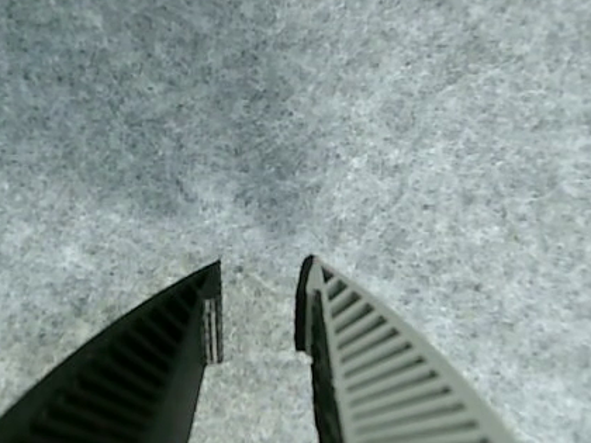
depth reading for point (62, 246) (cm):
13.2
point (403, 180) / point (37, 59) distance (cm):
7.8
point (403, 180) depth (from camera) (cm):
13.5
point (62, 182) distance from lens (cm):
12.8
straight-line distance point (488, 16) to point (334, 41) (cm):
3.1
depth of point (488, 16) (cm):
12.7
